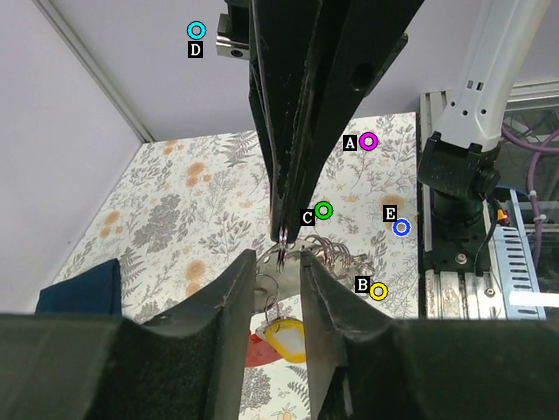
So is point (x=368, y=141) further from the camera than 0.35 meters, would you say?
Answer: Yes.
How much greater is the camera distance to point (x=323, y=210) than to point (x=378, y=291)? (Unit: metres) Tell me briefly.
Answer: by 0.123 meters
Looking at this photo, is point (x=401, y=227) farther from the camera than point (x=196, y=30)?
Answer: No.
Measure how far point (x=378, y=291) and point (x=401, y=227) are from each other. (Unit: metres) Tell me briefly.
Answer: Somewhere around 0.114 meters.
